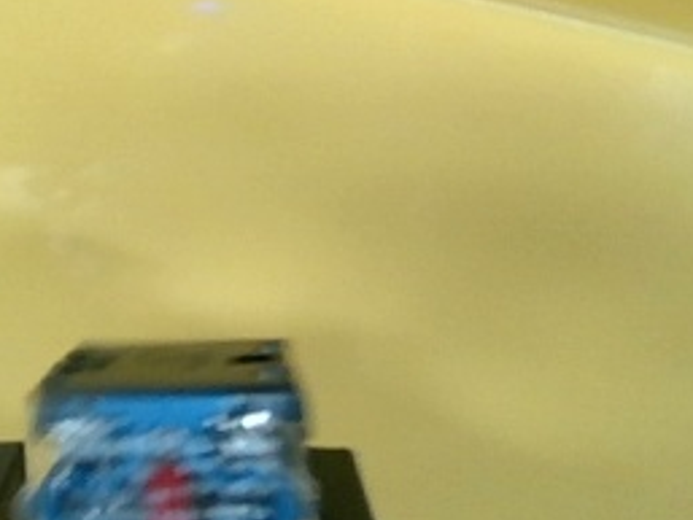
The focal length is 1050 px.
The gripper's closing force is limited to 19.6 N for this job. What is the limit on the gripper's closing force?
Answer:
The closing force is limited to 19.6 N.
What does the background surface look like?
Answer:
It is a smooth, slightly shiny yellow surface.
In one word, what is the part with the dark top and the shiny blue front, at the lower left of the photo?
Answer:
Gripper
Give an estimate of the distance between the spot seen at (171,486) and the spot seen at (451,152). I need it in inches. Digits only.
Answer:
3
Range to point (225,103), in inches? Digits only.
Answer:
7
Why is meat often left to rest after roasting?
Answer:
To help it keep its juices
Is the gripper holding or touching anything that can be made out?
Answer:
No held object can be made out in the photo.
